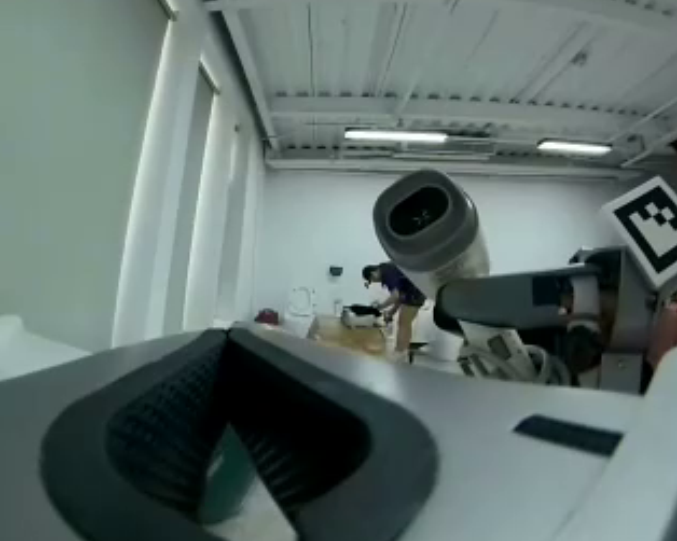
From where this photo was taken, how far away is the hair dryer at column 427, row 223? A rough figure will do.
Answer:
I'd say 23 cm.
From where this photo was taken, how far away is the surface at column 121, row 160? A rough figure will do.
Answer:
I'd say 118 cm.
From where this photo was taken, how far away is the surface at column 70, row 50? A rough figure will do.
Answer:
I'd say 70 cm.
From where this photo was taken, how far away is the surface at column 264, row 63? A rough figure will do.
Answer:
I'd say 239 cm.
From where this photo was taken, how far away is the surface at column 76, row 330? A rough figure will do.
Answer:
I'd say 106 cm.
